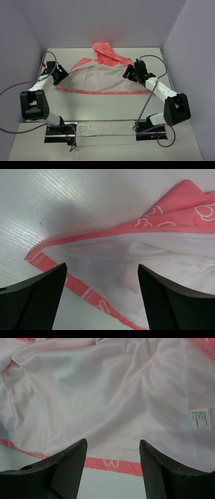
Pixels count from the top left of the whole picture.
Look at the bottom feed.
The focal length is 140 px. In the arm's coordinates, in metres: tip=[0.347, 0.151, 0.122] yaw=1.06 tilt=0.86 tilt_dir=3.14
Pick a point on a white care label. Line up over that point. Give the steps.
White care label: at (201, 419)
Where the gripper would land: (144, 428)
Offset right in the image ≈ 0.078 m
Offset up in the image ≈ 0.021 m
Image right, in the arm's axes = (cos(yaw), sin(yaw)) = (cos(1.06), sin(1.06)) = (0.489, 0.872)
Image up, in the arm's axes = (-sin(yaw), cos(yaw)) = (-0.872, 0.489)
Move = offset right × image right + offset up × image up = 0.078 × (0.489, 0.872) + 0.021 × (-0.872, 0.489) = (0.020, 0.078) m
Goal = tip + move = (0.347, 0.151) + (0.020, 0.078) = (0.367, 0.229) m
Distance to move = √(0.020² + 0.078²) = 0.081 m
Lined up to begin with (within 0.02 m)? 0.081 ≥ 0.02, so no
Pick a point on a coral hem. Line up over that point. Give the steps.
Coral hem: at (111, 465)
Where the gripper would land: (144, 428)
Offset right in the image ≈ -0.069 m
Offset up in the image ≈ -0.081 m
Image right, in the arm's axes = (cos(yaw), sin(yaw)) = (cos(1.06), sin(1.06)) = (0.489, 0.872)
Image up, in the arm's axes = (-sin(yaw), cos(yaw)) = (-0.872, 0.489)
Move = offset right × image right + offset up × image up = -0.069 × (0.489, 0.872) + (-0.081) × (-0.872, 0.489) = (0.037, -0.100) m
Goal = tip + move = (0.347, 0.151) + (0.037, -0.100) = (0.384, 0.051) m
Distance to move = √(0.037² + (-0.100)²) = 0.107 m
Lined up to begin with (within 0.02 m)? 0.107 ≥ 0.02, so no
